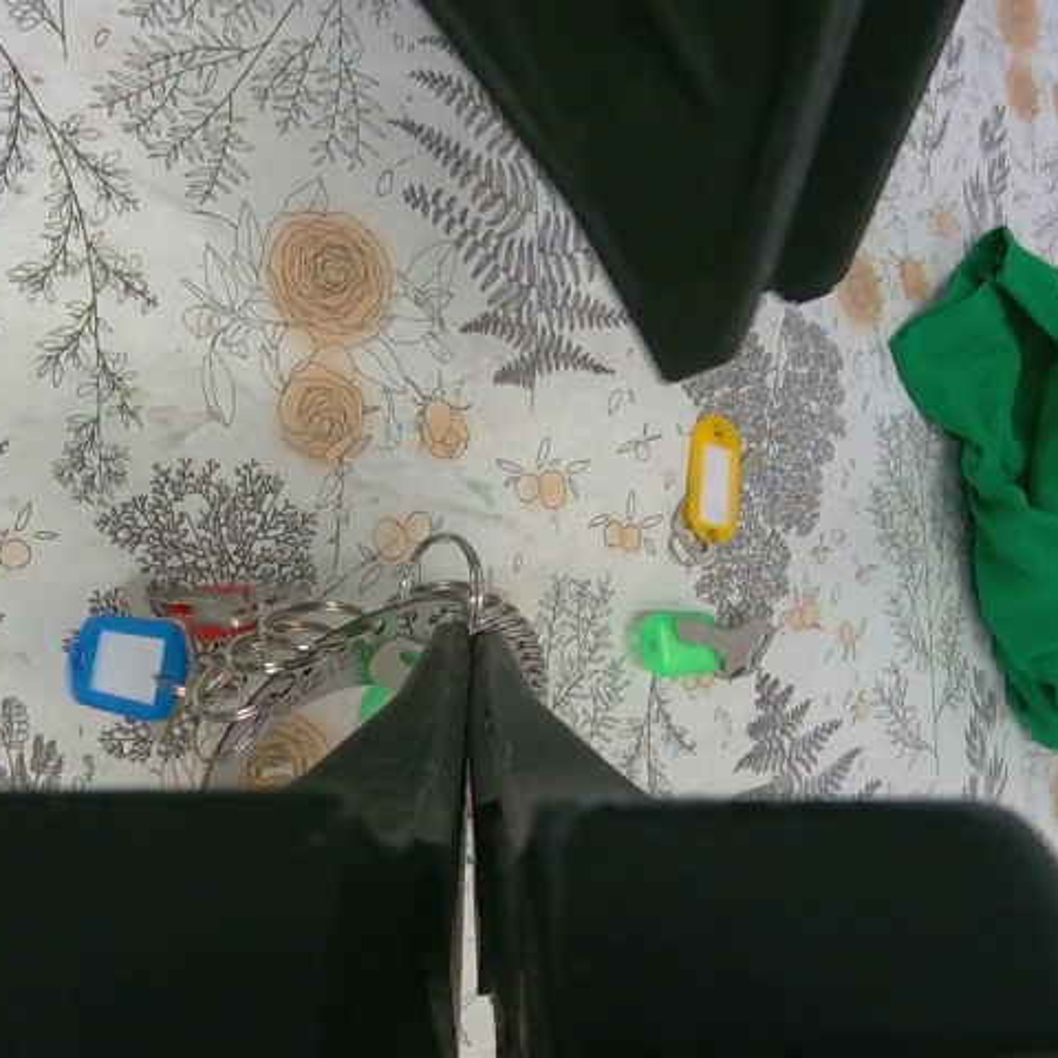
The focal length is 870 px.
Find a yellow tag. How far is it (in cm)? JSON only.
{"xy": [715, 461], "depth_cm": 31.8}
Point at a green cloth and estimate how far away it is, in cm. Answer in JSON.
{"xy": [1052, 386], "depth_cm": 38.0}
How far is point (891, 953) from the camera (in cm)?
3.0
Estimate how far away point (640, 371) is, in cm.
30.7
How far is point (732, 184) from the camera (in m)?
0.100
